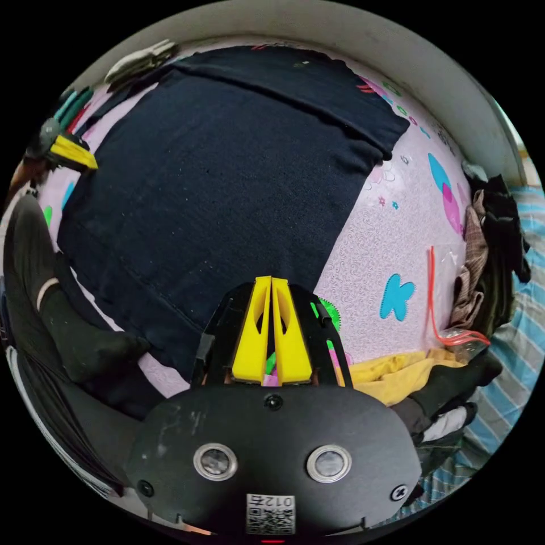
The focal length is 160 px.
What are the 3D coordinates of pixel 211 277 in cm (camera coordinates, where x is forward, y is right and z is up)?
(20.0, -8.1, 0.0)

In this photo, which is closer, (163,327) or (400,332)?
(163,327)

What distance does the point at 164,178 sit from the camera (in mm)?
179

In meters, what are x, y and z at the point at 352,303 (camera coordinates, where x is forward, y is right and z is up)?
(0.237, 0.127, -0.041)

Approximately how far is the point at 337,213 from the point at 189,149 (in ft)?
0.825

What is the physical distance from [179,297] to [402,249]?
38.4cm

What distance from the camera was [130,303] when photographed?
18.5cm

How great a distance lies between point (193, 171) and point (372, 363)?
0.450m

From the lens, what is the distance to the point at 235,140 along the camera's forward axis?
187 millimetres

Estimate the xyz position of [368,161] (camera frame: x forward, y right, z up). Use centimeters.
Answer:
(20.4, 16.5, 20.1)

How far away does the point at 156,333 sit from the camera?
19.4 centimetres

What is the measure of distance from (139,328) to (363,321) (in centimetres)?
36.7

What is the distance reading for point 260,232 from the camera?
20.4 centimetres

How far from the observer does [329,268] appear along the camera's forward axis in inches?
8.91

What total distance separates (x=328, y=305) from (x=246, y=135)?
29.2cm

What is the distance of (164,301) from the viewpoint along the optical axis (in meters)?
0.192

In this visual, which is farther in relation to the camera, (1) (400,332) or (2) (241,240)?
(1) (400,332)

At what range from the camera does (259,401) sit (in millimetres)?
45

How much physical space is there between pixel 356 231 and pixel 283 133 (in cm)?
19.8

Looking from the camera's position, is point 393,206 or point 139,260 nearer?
point 139,260

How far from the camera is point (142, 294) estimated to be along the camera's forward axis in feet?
0.614
